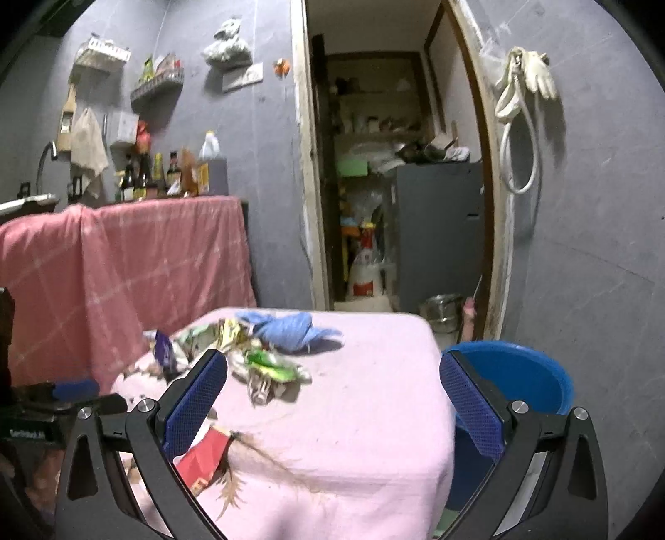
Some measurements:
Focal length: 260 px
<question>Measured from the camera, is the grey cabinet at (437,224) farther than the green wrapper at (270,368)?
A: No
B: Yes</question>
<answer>B</answer>
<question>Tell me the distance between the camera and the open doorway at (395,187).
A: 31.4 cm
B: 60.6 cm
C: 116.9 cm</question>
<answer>C</answer>
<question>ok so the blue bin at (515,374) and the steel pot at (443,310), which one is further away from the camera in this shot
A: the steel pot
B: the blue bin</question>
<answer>A</answer>
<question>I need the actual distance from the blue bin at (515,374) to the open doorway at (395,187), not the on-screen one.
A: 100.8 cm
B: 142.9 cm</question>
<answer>A</answer>
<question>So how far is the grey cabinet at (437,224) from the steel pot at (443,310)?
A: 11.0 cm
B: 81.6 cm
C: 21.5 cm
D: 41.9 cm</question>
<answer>D</answer>
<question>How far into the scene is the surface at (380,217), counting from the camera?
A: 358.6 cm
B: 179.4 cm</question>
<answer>B</answer>
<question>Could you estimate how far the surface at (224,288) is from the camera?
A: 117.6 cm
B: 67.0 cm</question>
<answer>B</answer>
